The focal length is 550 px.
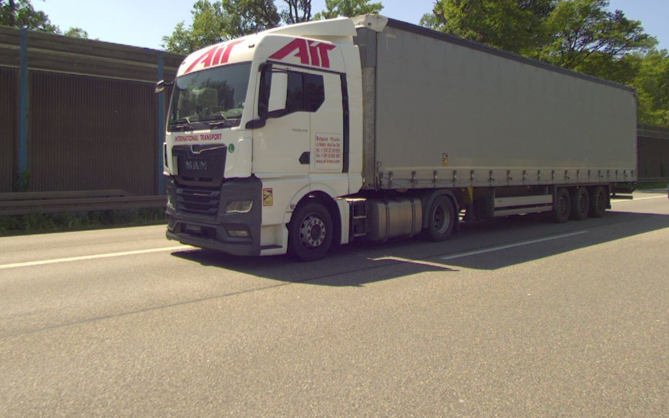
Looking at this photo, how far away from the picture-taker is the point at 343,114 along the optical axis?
907 cm

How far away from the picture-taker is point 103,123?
581 inches

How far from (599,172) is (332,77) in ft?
36.8

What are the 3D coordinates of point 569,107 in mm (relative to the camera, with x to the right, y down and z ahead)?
(6209, -2629, 15353)

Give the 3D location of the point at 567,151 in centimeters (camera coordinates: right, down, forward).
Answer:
(605, -148, 1519)

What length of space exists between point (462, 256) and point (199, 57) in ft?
17.9

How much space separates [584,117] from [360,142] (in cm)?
939

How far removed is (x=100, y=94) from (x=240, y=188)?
8851mm

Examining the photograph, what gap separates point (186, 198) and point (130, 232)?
12.3 ft

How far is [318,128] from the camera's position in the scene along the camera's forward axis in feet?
28.3

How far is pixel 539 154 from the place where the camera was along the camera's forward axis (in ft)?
46.2

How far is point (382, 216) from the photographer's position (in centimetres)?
1001

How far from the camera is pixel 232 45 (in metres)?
8.59

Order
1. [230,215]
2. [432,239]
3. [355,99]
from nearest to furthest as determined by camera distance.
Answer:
[230,215], [355,99], [432,239]

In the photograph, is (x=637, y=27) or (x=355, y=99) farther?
(x=637, y=27)

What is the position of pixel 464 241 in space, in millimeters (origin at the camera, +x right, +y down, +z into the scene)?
(2532, 587, 11378)

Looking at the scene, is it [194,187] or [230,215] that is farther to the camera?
[194,187]

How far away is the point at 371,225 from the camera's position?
9771 millimetres

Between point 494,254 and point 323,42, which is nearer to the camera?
point 323,42

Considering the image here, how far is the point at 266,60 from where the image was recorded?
26.0 ft

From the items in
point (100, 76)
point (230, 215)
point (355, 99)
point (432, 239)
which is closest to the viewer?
point (230, 215)

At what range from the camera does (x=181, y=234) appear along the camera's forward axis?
9194 millimetres

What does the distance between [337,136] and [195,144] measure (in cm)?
234
